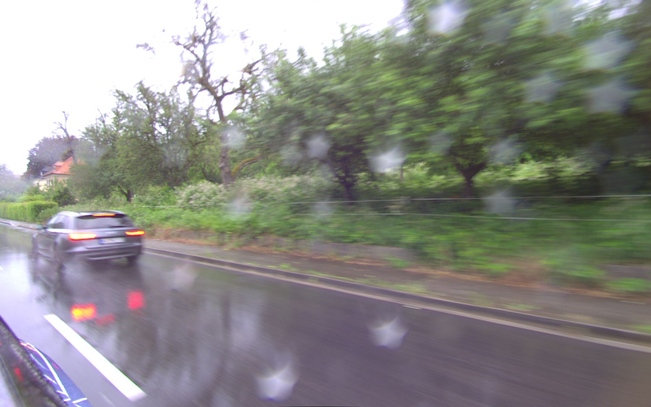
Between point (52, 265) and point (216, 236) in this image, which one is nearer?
point (52, 265)

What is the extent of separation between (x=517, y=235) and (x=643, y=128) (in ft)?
12.3

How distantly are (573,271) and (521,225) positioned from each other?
5.51 ft

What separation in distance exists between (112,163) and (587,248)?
29.2 metres

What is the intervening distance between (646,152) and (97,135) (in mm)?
32433

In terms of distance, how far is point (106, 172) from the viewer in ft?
85.5

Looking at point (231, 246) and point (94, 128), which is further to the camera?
point (94, 128)

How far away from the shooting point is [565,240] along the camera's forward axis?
5.97 meters

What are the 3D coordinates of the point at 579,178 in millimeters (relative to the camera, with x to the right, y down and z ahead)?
(7070, -631, 9230)

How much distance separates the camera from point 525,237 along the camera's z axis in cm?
626

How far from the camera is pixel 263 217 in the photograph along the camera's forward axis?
1268 centimetres

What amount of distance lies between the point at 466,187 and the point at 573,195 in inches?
111

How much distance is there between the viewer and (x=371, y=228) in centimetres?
816

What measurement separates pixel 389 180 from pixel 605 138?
23.8ft

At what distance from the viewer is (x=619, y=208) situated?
6475 mm

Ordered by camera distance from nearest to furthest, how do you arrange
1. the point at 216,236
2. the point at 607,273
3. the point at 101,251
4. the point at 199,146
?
the point at 607,273 < the point at 101,251 < the point at 216,236 < the point at 199,146

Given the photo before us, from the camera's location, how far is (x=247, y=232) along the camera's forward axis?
11.1 meters

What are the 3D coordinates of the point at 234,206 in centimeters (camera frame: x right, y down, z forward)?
(-354, 17, 1395)

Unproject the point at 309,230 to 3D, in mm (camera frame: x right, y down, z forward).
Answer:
(-296, 713, 8929)

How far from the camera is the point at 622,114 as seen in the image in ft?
24.1

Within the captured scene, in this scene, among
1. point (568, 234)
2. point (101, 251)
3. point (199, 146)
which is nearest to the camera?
point (568, 234)

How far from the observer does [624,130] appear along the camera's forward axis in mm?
6964

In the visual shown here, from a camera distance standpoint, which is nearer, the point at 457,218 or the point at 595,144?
the point at 457,218
